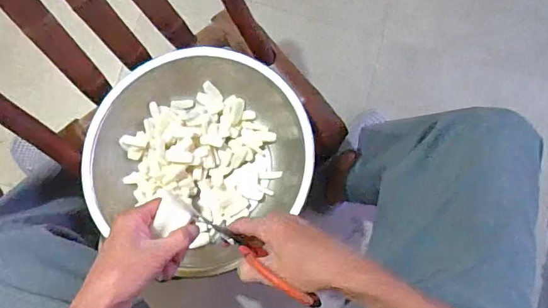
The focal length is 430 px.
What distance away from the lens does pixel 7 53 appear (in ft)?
3.53

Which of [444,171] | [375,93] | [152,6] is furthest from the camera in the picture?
[375,93]

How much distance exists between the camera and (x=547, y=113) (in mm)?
1058

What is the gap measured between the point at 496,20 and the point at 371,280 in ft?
3.26

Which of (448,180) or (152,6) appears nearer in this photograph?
(448,180)

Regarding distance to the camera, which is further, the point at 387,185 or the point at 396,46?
the point at 396,46

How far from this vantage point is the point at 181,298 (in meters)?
0.96

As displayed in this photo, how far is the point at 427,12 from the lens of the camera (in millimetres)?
1111

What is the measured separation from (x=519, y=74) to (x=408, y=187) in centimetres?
72.8

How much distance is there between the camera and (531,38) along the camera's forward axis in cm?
109.4

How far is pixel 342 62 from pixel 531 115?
0.48 metres

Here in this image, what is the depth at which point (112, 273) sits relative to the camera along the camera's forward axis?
0.41 metres

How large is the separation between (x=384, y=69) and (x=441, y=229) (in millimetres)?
669

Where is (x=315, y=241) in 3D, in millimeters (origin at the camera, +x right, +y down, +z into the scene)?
(43, 90, 440)

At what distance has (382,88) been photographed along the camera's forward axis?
1052 mm

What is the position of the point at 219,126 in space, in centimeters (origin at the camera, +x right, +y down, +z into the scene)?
(-8.9, -4.5, 70.2)

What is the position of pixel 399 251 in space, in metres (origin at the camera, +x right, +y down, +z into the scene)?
(0.150, 0.117, 0.513)

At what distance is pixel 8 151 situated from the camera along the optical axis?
975mm

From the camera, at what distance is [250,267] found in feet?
1.46

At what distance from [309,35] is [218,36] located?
409 mm

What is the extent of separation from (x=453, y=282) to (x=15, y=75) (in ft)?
3.68

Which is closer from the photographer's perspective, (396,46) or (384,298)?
(384,298)

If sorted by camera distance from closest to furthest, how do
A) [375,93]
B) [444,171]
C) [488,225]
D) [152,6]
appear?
[488,225], [444,171], [152,6], [375,93]
